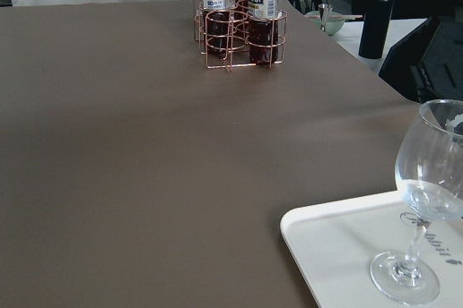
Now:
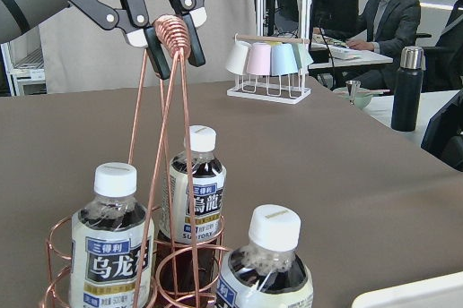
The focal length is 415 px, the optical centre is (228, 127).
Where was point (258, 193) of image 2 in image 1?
[213, 116]
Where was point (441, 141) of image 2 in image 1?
[398, 69]
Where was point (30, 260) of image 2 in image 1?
out of view
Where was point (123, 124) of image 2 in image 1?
[86, 42]
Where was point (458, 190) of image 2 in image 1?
[403, 117]
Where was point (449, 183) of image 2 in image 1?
[396, 111]
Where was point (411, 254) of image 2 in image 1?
[346, 176]
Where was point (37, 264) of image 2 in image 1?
out of view
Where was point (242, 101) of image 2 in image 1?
hidden
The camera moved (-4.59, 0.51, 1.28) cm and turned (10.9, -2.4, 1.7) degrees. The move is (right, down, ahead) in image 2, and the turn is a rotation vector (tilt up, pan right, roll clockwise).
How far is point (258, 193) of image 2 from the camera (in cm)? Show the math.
Same point in image 1: (213, 116)
Lens distortion: small
Without the rotation = (213, 116) rotated by (-10.9, 2.4, -1.7) degrees = (231, 196)
Parallax in x = 231 − 258 = -27 px
Pixels from centre = 231 − 228 = 3 px
Depth = (focal length × move right − pixels from centre × move ahead) ÷ parallax = (415 × (-4.59) − 3 × 1.28) ÷ (-27) = (-1904.85 − 3.84) ÷ (-27) = -1908.69 ÷ (-27) = 70.7 cm
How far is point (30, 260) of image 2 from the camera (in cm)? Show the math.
Same point in image 1: out of view, so can't triangulate
Estimated depth ≈ 57.0 cm
